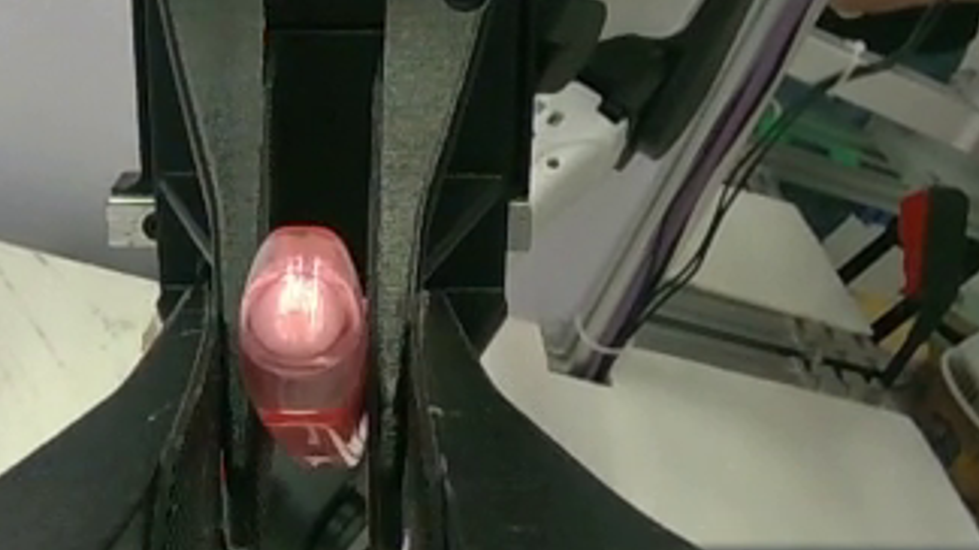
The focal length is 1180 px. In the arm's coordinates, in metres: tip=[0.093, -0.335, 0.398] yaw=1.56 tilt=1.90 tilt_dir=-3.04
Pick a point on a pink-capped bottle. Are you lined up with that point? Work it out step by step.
Pink-capped bottle: at (303, 315)
Spot straight below the gripper: below the image
Gap right in the image ~ -0.006 m
Gap up in the image ~ -0.012 m (measured parallel to the ground, though from here the point appears above the landing spot)
Image right, in the arm's axes = (cos(yaw), sin(yaw)) = (cos(1.56), sin(1.56)) = (0.011, 1.000)
Image up, in the arm's axes = (-sin(yaw), cos(yaw)) = (-1.000, 0.011)
Move = gap right * image right + gap up * image up = -0.006 * (0.011, 1.000) + (-0.012) * (-1.000, 0.011) = (0.012, -0.006) m
Target = tip + move = (0.093, -0.335) + (0.012, -0.006) = (0.105, -0.341) m
Distance to move = sqrt(0.012**2 + (-0.006)**2) = 0.013 m
Lined up (within 0.02 m)? 0.013 < 0.02, so yes
